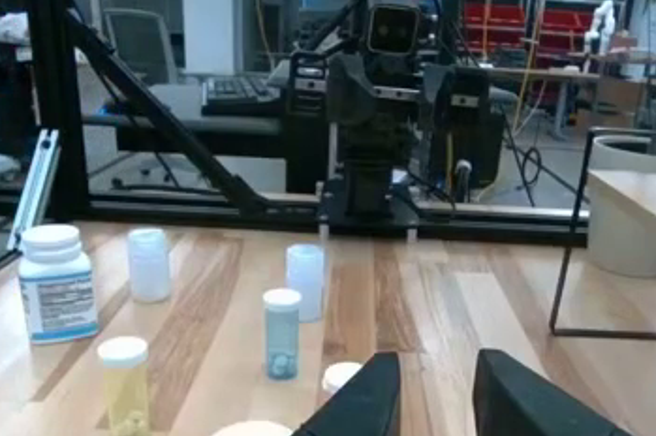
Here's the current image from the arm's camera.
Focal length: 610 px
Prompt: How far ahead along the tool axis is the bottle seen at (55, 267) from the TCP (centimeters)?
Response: 32.6 cm

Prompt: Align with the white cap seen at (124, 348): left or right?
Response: left

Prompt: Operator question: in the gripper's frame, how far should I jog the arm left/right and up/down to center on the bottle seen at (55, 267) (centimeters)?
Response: left: 25.6 cm; down: 9.8 cm

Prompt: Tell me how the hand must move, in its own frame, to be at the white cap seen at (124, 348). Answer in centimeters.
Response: left: 16.1 cm; down: 10.8 cm; forward: 21.7 cm

